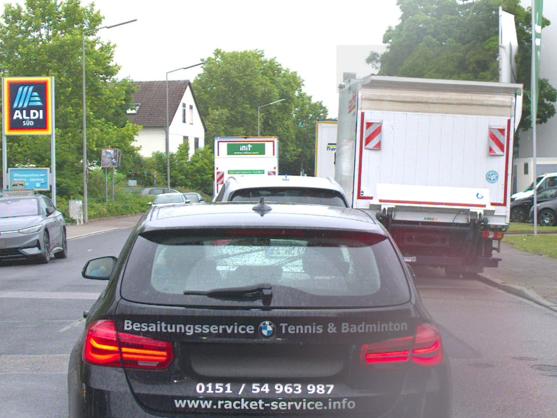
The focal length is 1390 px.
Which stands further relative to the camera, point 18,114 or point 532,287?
point 18,114

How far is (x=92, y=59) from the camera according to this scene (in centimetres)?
6858

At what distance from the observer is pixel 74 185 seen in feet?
214

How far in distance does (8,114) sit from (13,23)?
4.99 metres

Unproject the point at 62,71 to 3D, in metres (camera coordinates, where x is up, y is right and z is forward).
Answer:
(7.05, -11.18, 71.65)

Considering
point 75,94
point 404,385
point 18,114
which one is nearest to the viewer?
point 404,385

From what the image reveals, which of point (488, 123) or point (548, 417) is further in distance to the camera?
point (488, 123)

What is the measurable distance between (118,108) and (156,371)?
218 ft

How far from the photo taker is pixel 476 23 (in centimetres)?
7870

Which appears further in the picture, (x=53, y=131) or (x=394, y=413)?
(x=53, y=131)

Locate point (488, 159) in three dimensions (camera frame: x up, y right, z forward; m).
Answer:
(0.79, 3.37, 22.34)

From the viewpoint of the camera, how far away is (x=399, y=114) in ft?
73.3

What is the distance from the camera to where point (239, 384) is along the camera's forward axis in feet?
18.9

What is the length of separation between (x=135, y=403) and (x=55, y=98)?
54509 millimetres

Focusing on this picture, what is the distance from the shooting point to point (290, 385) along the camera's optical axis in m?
5.68

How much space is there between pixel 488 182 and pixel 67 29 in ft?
171

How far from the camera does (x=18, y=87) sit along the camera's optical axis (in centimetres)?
5906

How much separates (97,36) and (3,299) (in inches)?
1996

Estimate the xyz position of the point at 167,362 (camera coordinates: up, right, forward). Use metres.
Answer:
(-0.63, -0.46, 5.72)

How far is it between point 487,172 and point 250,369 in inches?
670

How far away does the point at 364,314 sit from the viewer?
5679 millimetres

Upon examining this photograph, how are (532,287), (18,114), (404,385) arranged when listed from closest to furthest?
(404,385) < (532,287) < (18,114)

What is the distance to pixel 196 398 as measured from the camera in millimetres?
5675
